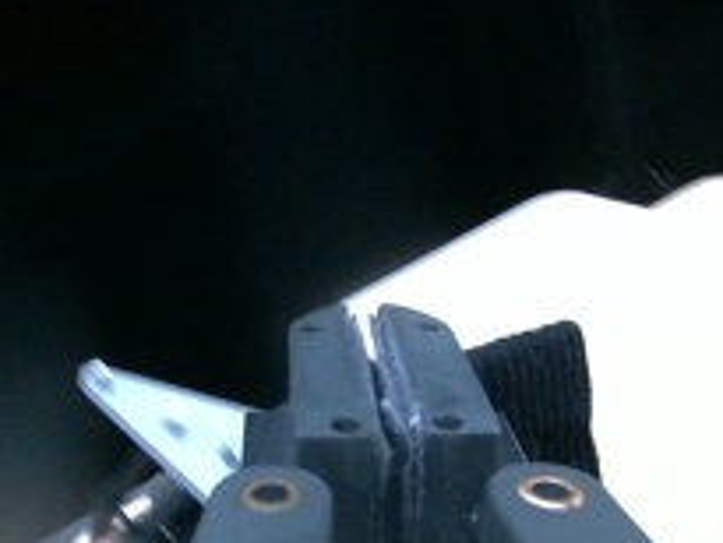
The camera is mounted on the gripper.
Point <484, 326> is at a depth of 0.498 meters.
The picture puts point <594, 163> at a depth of 1.671 meters.
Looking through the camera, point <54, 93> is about 1.139 meters away.
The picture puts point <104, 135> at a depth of 1.192 meters.
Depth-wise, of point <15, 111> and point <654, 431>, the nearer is point <654, 431>.
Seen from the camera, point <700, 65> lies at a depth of 1.422 meters.
